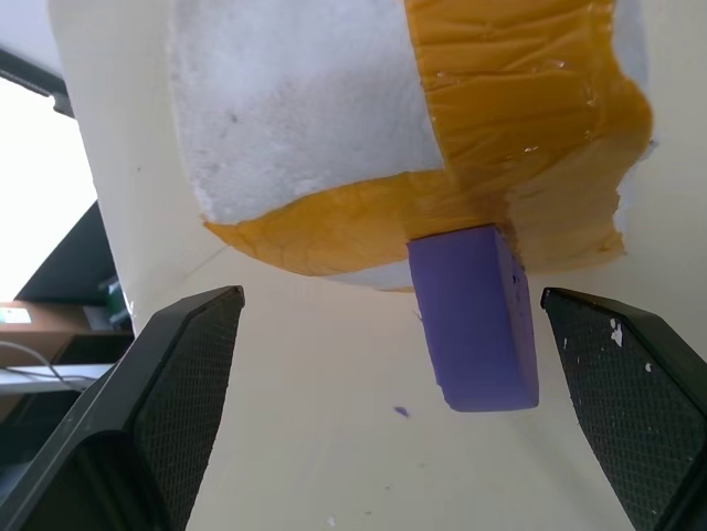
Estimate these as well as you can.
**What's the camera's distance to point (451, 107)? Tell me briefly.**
About 6.3 cm from the camera.

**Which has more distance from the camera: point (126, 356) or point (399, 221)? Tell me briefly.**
Point (399, 221) is further away.

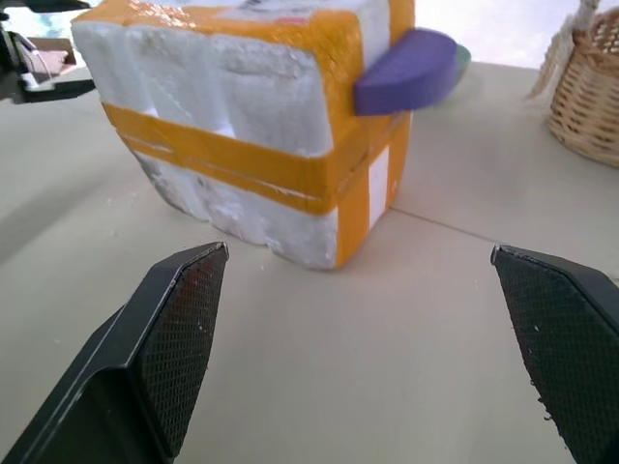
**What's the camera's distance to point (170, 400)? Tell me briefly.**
About 6.6 cm from the camera.

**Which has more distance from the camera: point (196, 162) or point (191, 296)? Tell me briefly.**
Point (196, 162) is further away.

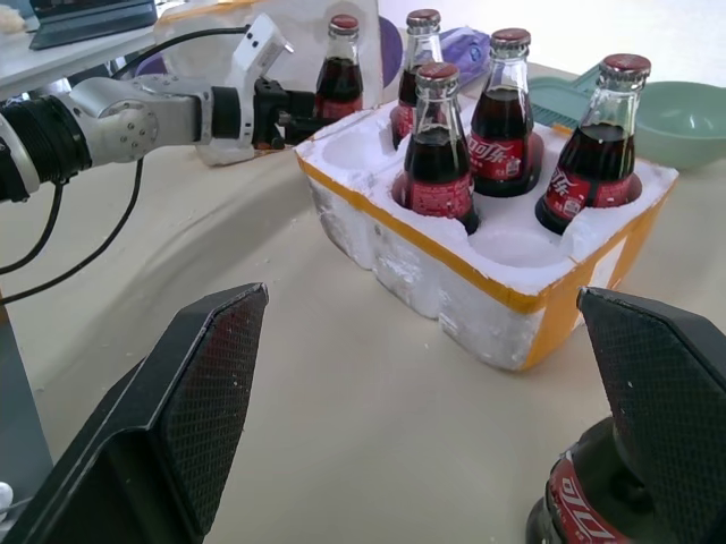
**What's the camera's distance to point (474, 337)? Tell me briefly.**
About 31.2 cm from the camera.

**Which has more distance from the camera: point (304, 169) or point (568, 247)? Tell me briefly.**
Point (304, 169) is further away.

